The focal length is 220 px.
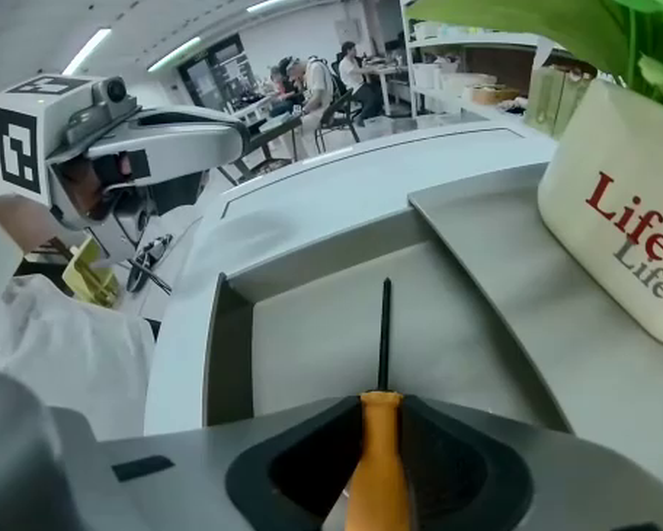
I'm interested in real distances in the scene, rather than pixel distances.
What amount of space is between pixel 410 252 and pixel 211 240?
0.853 feet

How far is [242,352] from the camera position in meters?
0.139

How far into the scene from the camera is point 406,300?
13.2 centimetres

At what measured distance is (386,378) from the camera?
10.4 cm

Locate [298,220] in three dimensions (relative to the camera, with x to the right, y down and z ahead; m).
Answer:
(-0.037, -0.050, 0.248)

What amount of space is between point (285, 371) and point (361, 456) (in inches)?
2.61

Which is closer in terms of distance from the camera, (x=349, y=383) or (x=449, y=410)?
(x=449, y=410)

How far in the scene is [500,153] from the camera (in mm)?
238

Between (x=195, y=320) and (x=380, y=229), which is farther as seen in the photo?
(x=195, y=320)

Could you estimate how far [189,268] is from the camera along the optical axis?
0.879ft

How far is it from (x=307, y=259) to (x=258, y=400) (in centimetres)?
9.8

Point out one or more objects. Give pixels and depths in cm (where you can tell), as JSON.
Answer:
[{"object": "grey open container", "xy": [227, 354], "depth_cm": 12.5}, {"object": "screwdriver", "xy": [377, 499]}]

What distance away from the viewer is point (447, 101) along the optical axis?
1274 mm

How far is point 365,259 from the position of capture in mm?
164

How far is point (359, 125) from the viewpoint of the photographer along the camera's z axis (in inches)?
109.91

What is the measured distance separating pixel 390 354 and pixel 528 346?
0.239ft

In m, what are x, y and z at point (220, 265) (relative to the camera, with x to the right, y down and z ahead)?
(-0.125, -0.002, 0.244)
